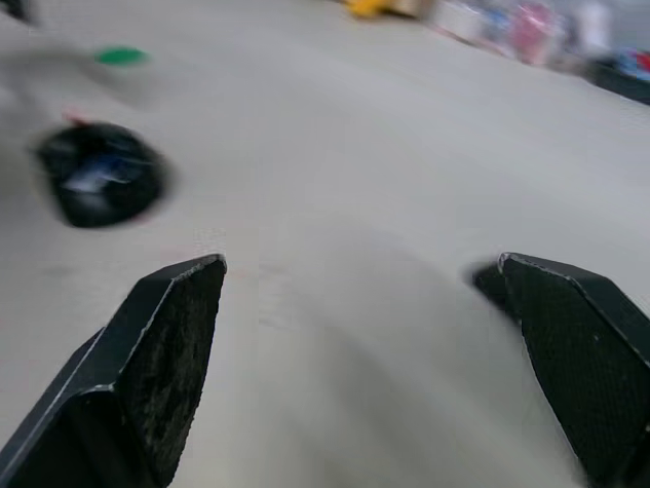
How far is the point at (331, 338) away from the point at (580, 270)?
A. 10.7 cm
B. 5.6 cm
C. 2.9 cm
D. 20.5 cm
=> A
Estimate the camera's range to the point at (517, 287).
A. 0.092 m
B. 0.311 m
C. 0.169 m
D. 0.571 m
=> A
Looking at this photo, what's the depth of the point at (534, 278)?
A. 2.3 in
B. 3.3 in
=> B
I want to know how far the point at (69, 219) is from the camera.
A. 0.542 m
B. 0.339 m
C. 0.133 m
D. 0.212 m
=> D
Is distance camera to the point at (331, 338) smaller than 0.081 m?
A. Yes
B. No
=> B
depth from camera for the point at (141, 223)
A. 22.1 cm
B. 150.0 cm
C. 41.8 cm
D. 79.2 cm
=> A
